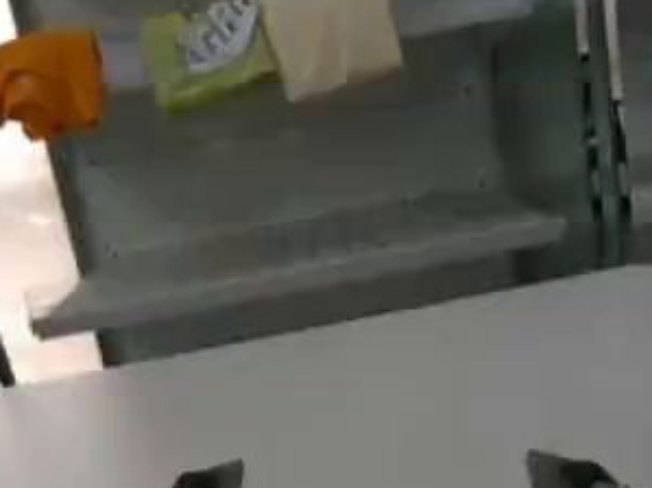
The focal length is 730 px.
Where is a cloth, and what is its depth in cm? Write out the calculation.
Location: (38, 75)
Edges: (33, 33), (51, 136)
Span in the image = √((51 − 33)² + (136 − 33)²) = 105 px
Physical span ≈ 15.3 cm
Distance = focal length × physical span ÷ span in the image = 730 × 15.3 ÷ 105 = 106.4 cm
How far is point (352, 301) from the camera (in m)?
1.562
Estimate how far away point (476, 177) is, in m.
1.538
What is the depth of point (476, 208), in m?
1.389
